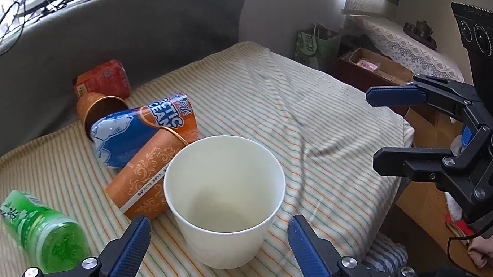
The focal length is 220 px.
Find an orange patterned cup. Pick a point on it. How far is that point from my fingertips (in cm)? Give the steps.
Where the fingertips would meet: pixel (219, 217), depth ≈ 13.1 cm
Orange patterned cup: pixel (136, 190), depth ≈ 18.1 cm
Ahead = object depth - fingertip depth = 18.1 - 13.1 = 5.0 cm
Right of the fingertips ≈ -7.1 cm
Down from the fingertips ≈ -0.8 cm
Total distance = √(ahead² + right² + down²) = √(5.0² + (-7.1)² + (-0.8)²) = 8.7 cm
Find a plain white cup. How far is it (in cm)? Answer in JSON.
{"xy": [224, 185], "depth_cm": 18.4}
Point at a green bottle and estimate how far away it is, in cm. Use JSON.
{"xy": [52, 239], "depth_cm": 14.2}
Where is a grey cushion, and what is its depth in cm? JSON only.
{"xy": [156, 27], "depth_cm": 38.7}
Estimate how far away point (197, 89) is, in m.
0.38
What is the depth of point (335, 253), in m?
0.08
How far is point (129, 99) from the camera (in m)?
0.37
